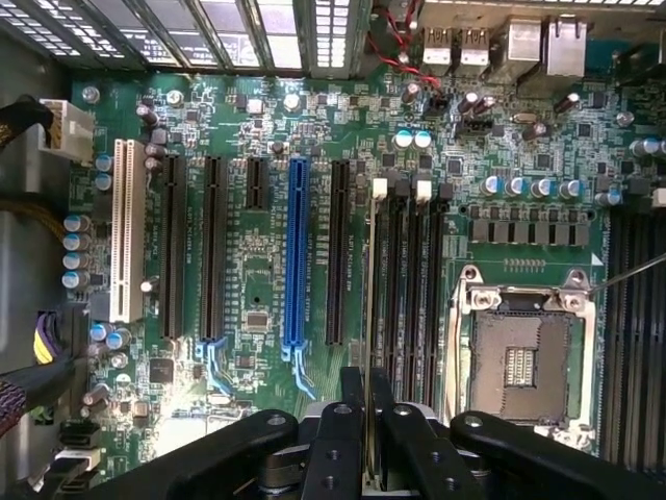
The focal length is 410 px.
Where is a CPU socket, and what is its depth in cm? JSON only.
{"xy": [520, 359], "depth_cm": 20.9}
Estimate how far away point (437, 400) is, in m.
0.208
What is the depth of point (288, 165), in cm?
20.7
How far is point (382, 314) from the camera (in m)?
0.207
